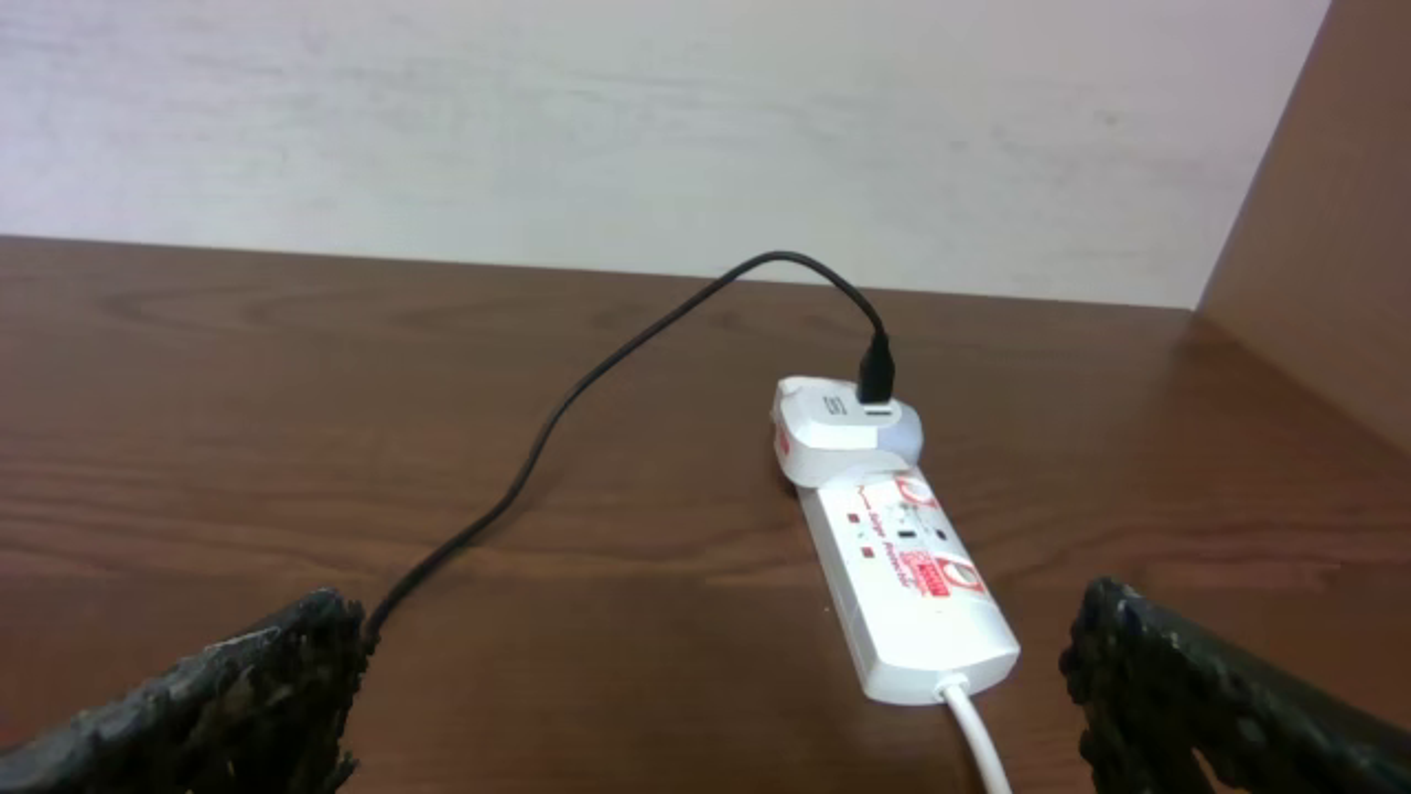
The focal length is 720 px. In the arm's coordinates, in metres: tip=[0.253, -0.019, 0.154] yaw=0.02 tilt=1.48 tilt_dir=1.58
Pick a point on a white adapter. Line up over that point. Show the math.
White adapter: pixel (838, 424)
Spot straight below the gripper: below the picture
Error right in the picture ≈ 0.073 m
Error up in the picture ≈ 0.225 m
Picture right, in the arm's axes = (cos(yaw), sin(yaw)) = (cos(0.02), sin(0.02)) = (1.000, 0.020)
Picture up, in the arm's axes = (-sin(yaw), cos(yaw)) = (-0.020, 1.000)
Move = error right * picture right + error up * picture up = 0.073 * (1.000, 0.020) + 0.225 * (-0.020, 1.000) = (0.068, 0.226) m
New position = tip + move = (0.253, -0.019) + (0.068, 0.226) = (0.321, 0.207) m
Distance to move = sqrt(0.068^2 + 0.226^2) = 0.236 m
Lined up to begin with (within 0.02 m)? 0.236 >= 0.02, so no
